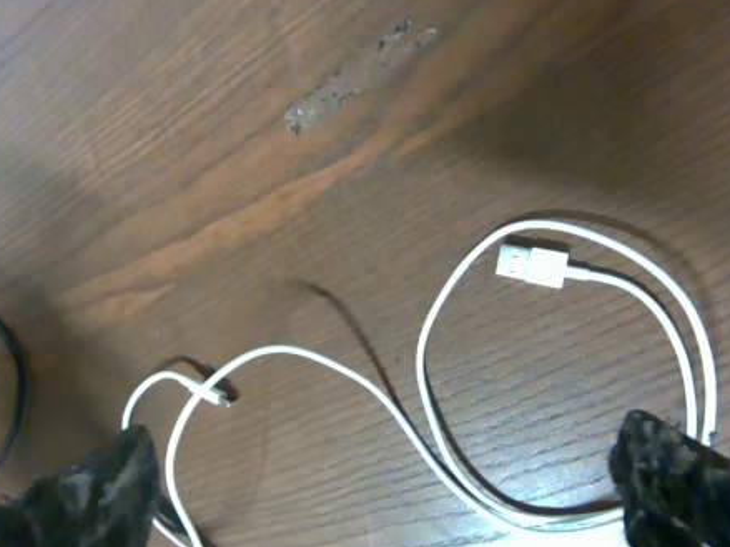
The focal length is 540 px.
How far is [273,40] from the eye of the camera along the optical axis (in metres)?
0.269

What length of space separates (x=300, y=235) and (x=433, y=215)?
0.219 ft

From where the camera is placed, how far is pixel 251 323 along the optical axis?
0.884 feet

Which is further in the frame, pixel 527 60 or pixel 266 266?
pixel 266 266

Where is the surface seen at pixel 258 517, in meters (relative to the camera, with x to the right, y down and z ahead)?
(-0.052, 0.120, 0.264)

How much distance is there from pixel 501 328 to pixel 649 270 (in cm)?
5.8

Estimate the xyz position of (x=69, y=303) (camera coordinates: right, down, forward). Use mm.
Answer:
(-180, 18, 330)

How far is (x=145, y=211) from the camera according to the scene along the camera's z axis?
11.98 inches

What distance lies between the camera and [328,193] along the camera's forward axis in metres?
0.253

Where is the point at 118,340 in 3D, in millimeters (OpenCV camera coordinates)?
(-141, 38, 310)

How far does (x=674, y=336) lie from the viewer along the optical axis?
0.188 m

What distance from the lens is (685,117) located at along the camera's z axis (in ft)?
0.622

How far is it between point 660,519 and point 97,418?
317mm

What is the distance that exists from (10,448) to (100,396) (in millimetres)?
94

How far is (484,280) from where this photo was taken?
21.9 cm

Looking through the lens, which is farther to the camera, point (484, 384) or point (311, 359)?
point (311, 359)

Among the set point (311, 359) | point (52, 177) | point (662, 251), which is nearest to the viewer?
point (662, 251)

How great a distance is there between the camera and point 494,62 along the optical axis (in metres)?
0.220

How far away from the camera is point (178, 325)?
11.44 inches

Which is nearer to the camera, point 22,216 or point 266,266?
point 266,266

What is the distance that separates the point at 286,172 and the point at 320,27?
7.0 cm

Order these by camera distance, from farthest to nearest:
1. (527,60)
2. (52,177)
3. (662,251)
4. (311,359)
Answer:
(52,177) > (311,359) > (527,60) > (662,251)

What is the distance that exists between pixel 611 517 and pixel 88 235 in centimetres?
31.9
